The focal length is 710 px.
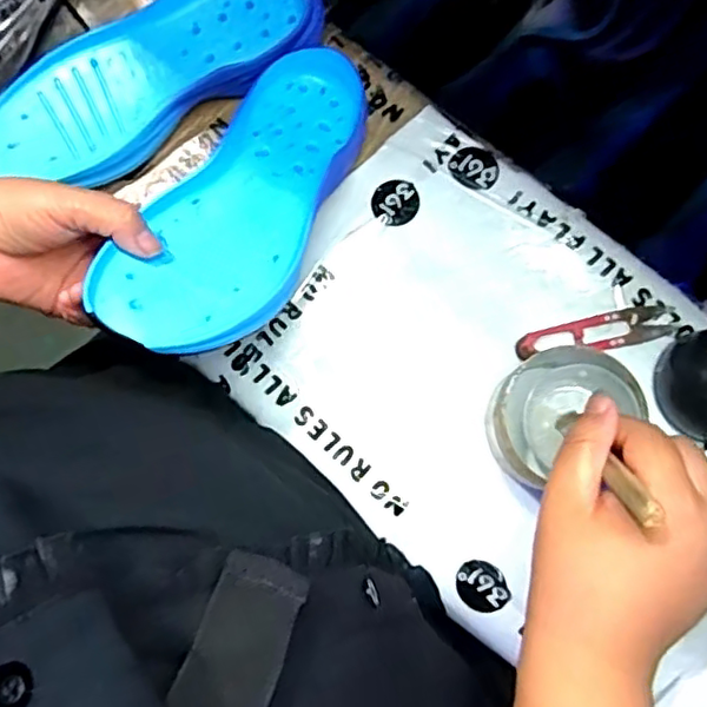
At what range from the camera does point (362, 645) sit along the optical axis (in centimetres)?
30.3

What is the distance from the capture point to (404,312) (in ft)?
1.549

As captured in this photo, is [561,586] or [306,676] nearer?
[306,676]

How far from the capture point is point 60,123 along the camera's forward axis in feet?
1.594

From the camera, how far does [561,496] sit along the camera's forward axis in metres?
0.318

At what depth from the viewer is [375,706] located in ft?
0.976

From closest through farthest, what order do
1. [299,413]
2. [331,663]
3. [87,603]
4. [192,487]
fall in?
[87,603] < [331,663] < [192,487] < [299,413]

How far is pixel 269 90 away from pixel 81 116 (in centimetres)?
13.2

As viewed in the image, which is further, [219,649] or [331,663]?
[331,663]

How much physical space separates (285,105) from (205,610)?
0.333 meters

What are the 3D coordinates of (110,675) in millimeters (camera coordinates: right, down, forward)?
(-66, 88, 193)

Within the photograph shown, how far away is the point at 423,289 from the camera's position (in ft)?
1.554

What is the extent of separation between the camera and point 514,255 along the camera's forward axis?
1.543 feet

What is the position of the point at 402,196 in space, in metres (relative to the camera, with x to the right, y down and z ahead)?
(0.033, -0.107, 0.479)

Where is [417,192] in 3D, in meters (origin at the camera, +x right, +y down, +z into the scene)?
(0.044, -0.109, 0.480)

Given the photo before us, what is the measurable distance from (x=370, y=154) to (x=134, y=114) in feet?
0.538

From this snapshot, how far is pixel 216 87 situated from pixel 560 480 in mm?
341

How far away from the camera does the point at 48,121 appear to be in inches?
19.14

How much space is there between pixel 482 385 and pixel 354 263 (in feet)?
0.387

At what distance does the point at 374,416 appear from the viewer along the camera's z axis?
45.6cm

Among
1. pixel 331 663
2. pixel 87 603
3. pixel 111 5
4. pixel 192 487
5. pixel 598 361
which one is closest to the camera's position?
pixel 87 603

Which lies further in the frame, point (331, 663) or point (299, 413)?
point (299, 413)

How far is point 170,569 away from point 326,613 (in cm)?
7.0
